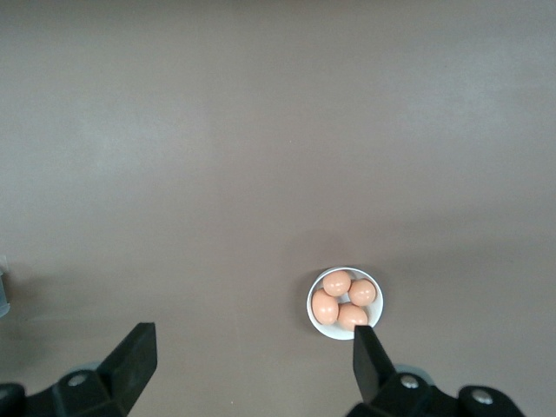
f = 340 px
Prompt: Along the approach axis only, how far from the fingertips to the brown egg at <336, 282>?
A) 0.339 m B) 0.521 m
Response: A

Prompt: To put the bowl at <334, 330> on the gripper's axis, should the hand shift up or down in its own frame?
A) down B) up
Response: A

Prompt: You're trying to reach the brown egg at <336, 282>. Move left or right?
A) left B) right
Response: B

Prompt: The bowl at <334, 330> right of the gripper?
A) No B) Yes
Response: B

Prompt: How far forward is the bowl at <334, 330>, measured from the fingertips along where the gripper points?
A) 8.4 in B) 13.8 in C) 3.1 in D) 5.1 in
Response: B

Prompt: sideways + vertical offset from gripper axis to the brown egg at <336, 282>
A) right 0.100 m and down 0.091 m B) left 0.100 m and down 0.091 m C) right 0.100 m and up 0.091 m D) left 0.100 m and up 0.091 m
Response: A

